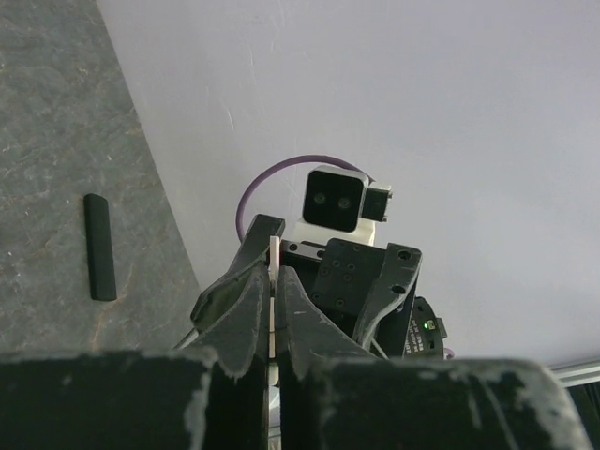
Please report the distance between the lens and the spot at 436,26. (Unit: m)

Depth: 0.717 m.

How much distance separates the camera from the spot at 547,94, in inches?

Maybe 27.9 in.

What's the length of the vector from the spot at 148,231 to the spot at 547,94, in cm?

Around 72.4 cm.

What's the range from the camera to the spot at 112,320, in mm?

Roughly 533 mm.

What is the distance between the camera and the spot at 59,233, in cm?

About 48.5 cm.

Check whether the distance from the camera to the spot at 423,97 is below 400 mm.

no

